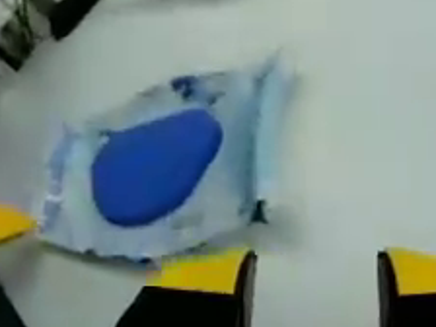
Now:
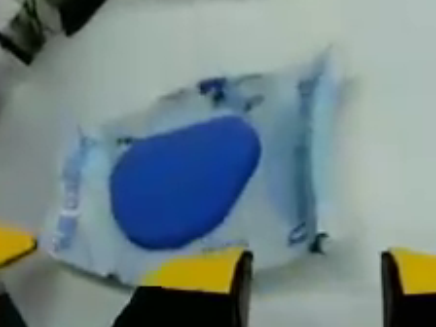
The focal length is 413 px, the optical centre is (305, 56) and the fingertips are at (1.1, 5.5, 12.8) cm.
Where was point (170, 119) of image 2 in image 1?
[145, 113]
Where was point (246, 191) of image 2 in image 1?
[207, 174]
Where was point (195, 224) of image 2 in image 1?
[162, 203]
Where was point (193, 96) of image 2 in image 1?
[166, 92]
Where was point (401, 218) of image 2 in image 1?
[339, 196]
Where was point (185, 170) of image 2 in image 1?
[156, 156]
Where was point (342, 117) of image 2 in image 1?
[289, 109]
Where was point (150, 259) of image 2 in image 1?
[123, 235]
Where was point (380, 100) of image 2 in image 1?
[325, 94]
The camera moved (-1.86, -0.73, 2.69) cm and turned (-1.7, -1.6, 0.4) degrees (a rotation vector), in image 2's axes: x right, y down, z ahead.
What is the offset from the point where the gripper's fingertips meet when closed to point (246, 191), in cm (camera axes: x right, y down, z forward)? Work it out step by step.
Same point in image 1: (207, 174)
Lens distortion: small
Corrected for the turn = (207, 174) rotated by (1.7, 1.6, -0.4) degrees = (221, 161)
Parallax in y = 161 − 191 = -30 px
Pixels from centre = 161 − 56 = 105 px
Depth = (focal length × move down − pixels from centre × move ahead) / parallax = (413 × (-0.73) − 105 × 2.69) / (-30) = (-301.49 − 282.45) / (-30) = -583.94 / (-30) = 19.5 cm
Right of the camera ≈ -2.9 cm
Down from the camera ≈ 6.7 cm
From the fingertips = (right, down, depth) − fingertips = (-2.9, 6.7, 19.5) − (1.1, 5.5, 12.8) = (-4.0, 1.2, 6.7) cm
Between the fingers? no
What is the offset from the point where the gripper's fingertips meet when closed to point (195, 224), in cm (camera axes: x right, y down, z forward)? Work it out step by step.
Same point in image 1: (162, 203)
Lens distortion: noticeable, but triangulation still works here
Corrected for the turn = (162, 203) rotated by (1.7, 1.6, -0.4) degrees = (177, 189)
Parallax in y = 189 − 224 = -35 px
Pixels from centre = 189 − 56 = 133 px
Depth = (focal length × move down − pixels from centre × move ahead) / parallax = (413 × (-0.73) − 133 × 2.69) / (-35) = (-301.49 − 357.77) / (-35) = -659.26 / (-35) = 18.8 cm
Right of the camera ≈ -5.4 cm
Down from the camera ≈ 8.4 cm
From the fingertips = (right, down, depth) − fingertips = (-5.4, 8.4, 18.8) − (1.1, 5.5, 12.8) = (-6.5, 2.9, 6.0) cm
Between the fingers? no
